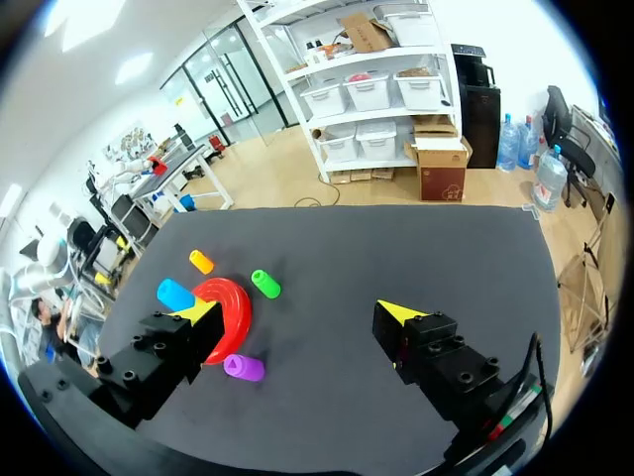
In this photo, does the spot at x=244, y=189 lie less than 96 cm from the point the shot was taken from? No.
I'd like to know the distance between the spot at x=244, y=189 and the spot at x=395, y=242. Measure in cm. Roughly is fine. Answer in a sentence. A straight line from the spot at x=244, y=189 to the spot at x=395, y=242 would be 220 cm long.
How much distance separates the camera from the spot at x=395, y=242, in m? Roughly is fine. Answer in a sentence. The camera is separated from the spot at x=395, y=242 by 0.32 m.
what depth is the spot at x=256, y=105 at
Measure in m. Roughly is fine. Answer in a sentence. The depth of the spot at x=256, y=105 is 3.47 m.
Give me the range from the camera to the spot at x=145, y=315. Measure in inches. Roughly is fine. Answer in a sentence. Seen from the camera, the spot at x=145, y=315 lies at a depth of 17 in.
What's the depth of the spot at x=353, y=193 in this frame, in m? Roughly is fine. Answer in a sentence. The distance between the lens and the spot at x=353, y=193 is 1.57 m.
